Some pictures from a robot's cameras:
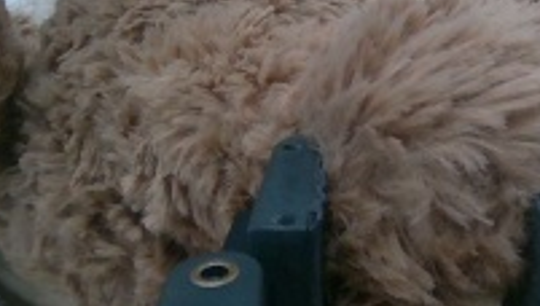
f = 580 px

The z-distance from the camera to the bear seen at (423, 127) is 0.085 m.
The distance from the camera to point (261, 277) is 0.071 m.
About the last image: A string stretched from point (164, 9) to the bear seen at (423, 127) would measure 0.124 m.
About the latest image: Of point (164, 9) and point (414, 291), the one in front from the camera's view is point (414, 291).
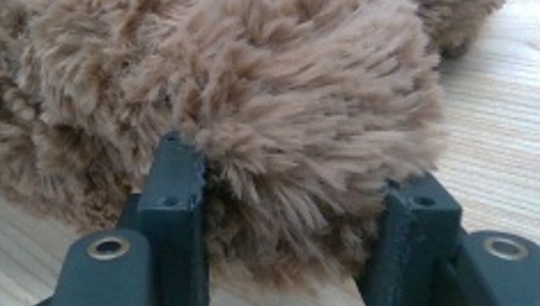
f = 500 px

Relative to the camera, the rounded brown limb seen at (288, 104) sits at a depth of 0.085 m.
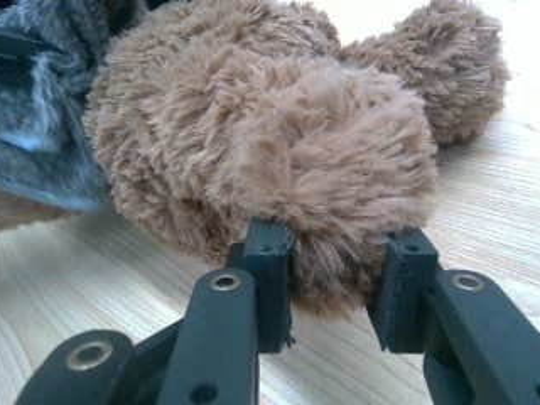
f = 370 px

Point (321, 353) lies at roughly 0.152 m from the camera.
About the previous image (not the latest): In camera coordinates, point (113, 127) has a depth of 0.098 m.
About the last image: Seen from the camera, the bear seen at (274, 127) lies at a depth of 0.093 m.
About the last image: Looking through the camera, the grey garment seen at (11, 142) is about 0.183 m away.
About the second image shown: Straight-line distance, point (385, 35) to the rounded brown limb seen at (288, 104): 0.022 m.
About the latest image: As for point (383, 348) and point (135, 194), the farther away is point (135, 194).
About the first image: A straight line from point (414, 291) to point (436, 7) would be 0.052 m long.
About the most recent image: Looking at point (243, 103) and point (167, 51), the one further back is point (167, 51).
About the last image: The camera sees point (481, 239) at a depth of 0.158 m.
